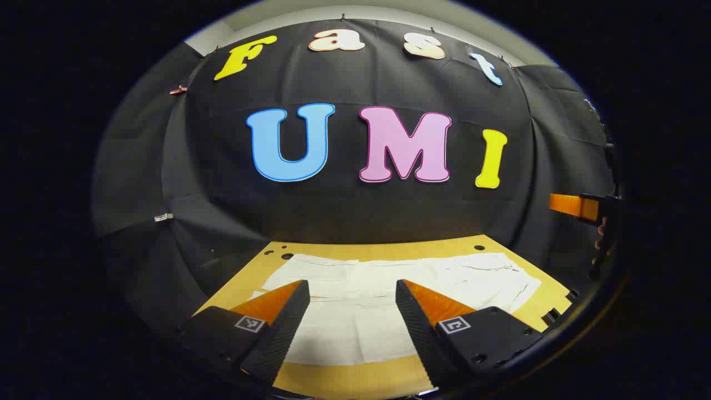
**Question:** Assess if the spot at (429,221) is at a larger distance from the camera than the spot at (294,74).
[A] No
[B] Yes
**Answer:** B

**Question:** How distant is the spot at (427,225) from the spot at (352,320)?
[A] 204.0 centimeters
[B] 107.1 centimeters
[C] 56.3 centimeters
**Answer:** C

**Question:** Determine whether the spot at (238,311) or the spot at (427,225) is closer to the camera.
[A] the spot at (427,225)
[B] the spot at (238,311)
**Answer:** B

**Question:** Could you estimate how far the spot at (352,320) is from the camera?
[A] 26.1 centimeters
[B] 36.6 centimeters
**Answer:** B

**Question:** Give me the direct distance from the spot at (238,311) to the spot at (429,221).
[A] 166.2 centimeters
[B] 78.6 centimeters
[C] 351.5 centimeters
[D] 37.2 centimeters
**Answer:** B

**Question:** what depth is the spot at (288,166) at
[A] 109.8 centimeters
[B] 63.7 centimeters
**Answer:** B

